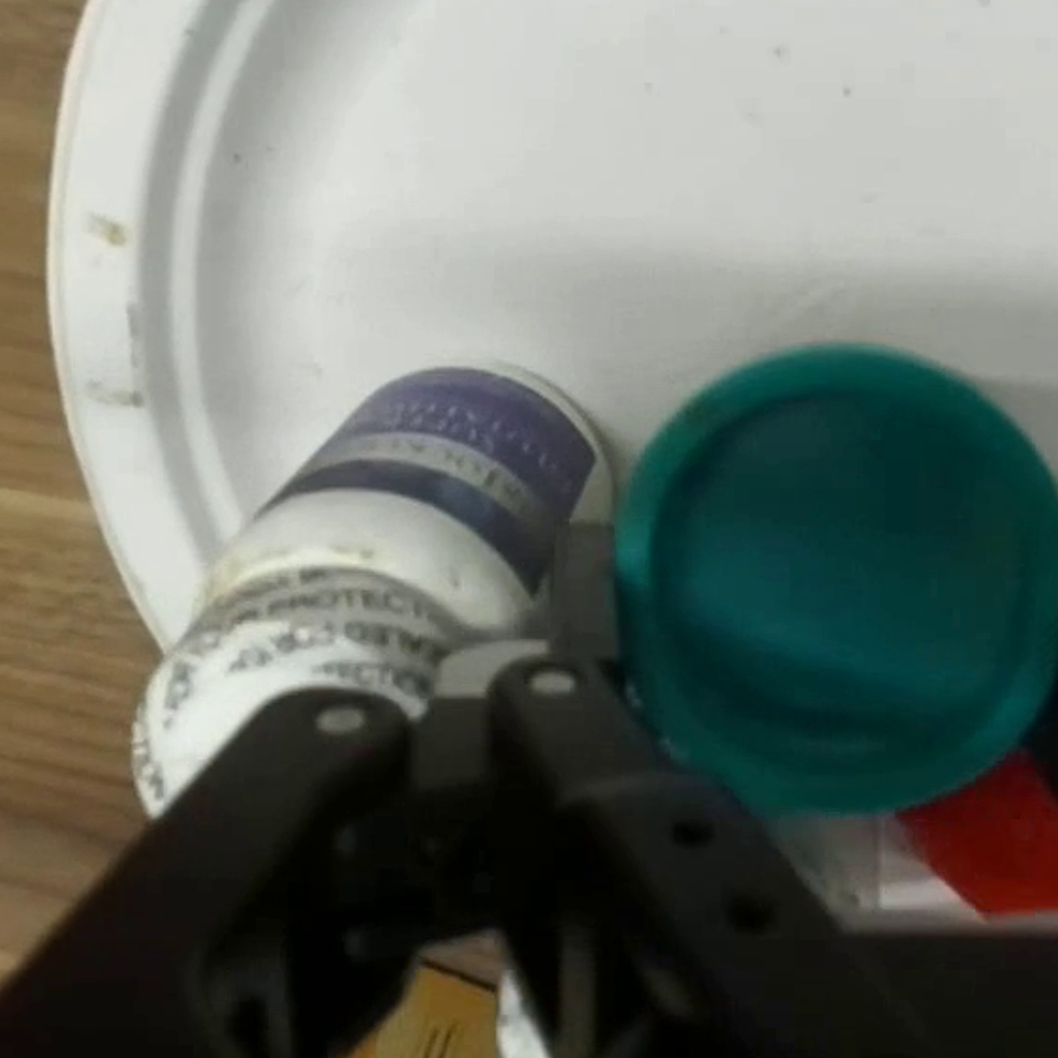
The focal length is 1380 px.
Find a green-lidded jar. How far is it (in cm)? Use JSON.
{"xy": [848, 562], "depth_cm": 15.0}
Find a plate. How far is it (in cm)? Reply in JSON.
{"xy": [948, 59], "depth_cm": 19.1}
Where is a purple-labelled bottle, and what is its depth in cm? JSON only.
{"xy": [463, 468], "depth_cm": 16.7}
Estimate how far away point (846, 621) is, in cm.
15.1
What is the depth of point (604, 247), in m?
0.209
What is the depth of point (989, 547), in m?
0.148
